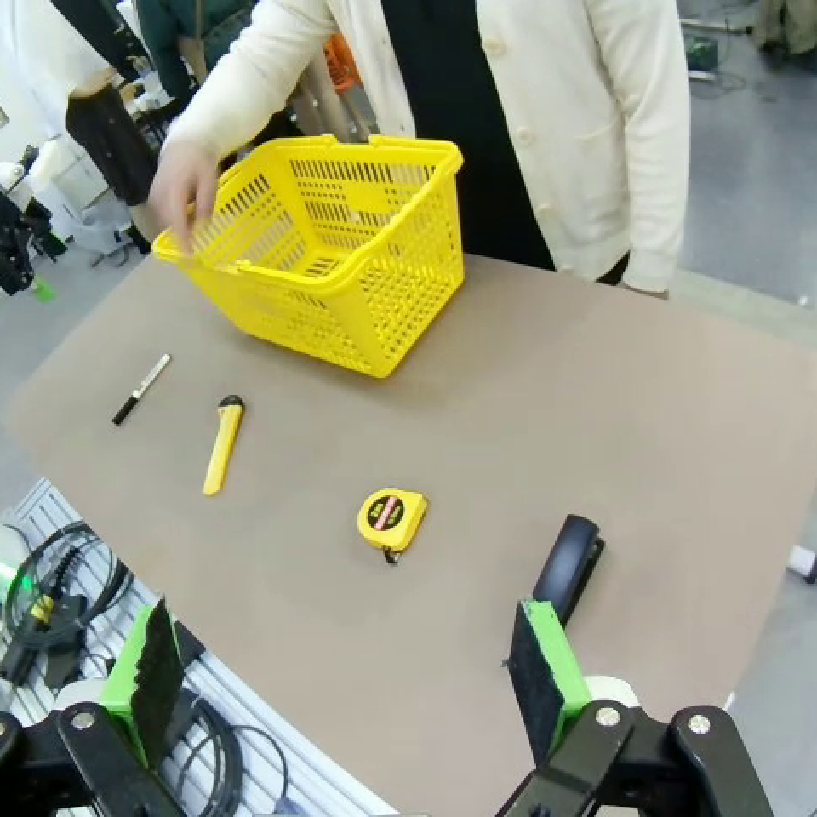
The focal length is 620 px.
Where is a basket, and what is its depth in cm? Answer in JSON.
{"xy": [324, 251], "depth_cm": 91.1}
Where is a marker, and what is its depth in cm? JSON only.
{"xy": [145, 383], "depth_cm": 101.5}
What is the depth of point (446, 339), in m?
0.742
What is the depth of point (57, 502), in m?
0.939
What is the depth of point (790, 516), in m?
0.418
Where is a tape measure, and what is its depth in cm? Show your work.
Pixel: (392, 514)
Edge pixels: (376, 546), (404, 490)
Size in the image = sqrt((404 - 376)^2 + (546 - 490)^2) = 63 px
True size: about 6.1 cm
Distance from the camera = focal length * true size / size in the image = 620 * 6.1 / 63 = 60.0 cm
